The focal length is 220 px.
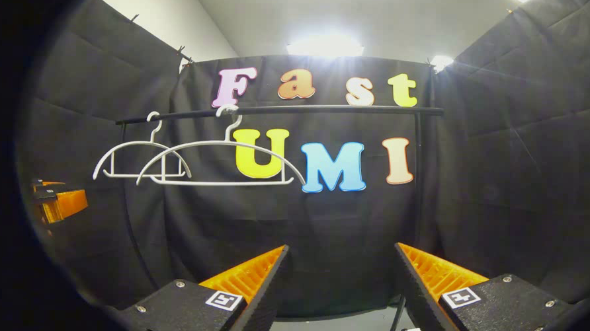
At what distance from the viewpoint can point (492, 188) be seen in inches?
20.29

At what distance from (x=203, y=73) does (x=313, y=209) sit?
1263 millimetres

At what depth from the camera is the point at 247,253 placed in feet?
3.60

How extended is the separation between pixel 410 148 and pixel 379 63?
2.244ft

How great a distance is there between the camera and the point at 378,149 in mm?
1100

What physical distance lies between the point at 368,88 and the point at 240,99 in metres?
0.80

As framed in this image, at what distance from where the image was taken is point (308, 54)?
1283 millimetres

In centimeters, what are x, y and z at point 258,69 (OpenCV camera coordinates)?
(-26.8, -70.2, 125.2)

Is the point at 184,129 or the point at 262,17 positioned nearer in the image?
the point at 184,129

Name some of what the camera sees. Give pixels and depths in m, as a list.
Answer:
- rail (314, 109): 0.414 m

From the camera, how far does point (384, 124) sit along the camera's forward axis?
110.3 cm

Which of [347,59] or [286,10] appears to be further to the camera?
[286,10]

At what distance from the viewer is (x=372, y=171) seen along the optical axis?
1.10m

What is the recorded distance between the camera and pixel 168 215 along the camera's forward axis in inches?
43.04

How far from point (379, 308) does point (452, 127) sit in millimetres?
1465

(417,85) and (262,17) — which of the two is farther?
(262,17)

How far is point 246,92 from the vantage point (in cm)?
125.0

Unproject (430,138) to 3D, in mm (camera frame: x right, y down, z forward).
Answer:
(730, -162, 977)
